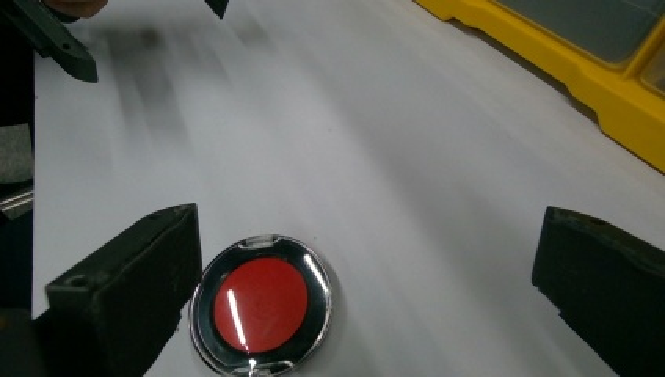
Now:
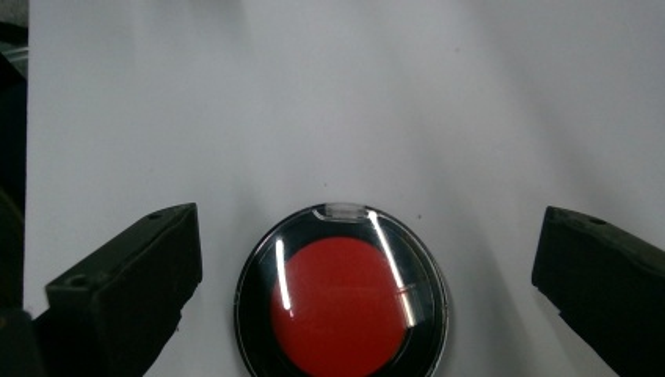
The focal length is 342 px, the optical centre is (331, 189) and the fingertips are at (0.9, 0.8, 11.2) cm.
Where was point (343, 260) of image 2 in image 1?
[262, 272]
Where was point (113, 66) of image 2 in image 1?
[96, 174]
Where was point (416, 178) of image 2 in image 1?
[309, 213]
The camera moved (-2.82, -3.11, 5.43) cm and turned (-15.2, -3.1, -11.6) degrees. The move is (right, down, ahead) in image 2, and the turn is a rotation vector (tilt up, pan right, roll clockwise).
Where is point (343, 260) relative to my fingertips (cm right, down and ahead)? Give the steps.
In image 1: (262, 272)
Lens distortion: small
Corrected for the turn = (262, 272) rotated by (15.2, 3.1, 11.6) degrees = (277, 167)
Parallax in y = 167 − 260 = -93 px
Pixels from centre = 167 − 189 = -22 px
Depth = (focal length × move down − pixels from centre × move ahead) / parallax = (342 × (-3.11) − (-22) × 5.43) / (-93) = (-1063.62 − (-119.46)) / (-93) = -944.16 / (-93) = 10.2 cm
Right of the camera = (x − centre x) × depth / focal length = (343 − 331) × 10.2 / 342 = 0.4 cm
Down from the camera = (y − centre y) × depth / focal length = (260 − 189) × 10.2 / 342 = 2.1 cm
Offset = (right, down, depth) − fingertips = (0.4, 2.1, 10.2) − (0.9, 0.8, 11.2) = (-0.5, 1.3, -1.0) cm
Would closing now pinch that exact spot? yes
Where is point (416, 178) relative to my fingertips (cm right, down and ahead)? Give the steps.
In image 1: (309, 213)
Lens distortion: small
Corrected for the turn = (309, 213) rotated by (15.2, 3.1, 11.6) degrees = (332, 119)
Parallax in x = 332 − 416 = -84 px
Pixels from centre = 332 − 331 = 1 px
Depth = (focal length × move right − pixels from centre × move ahead) / parallax = (342 × (-2.82) − 1 × 5.43) / (-84) = (-964.44 − 5.43) / (-84) = -969.87 / (-84) = 11.5 cm
Right of the camera = (x − centre x) × depth / focal length = (416 − 331) × 11.5 / 342 = 2.9 cm
Down from the camera = (y − centre y) × depth / focal length = (178 − 189) × 11.5 / 342 = -0.4 cm
Offset = (right, down, depth) − fingertips = (2.9, -0.4, 11.5) − (0.9, 0.8, 11.2) = (2.0, -1.2, 0.3) cm
Would closing now pinch that exact spot? maybe
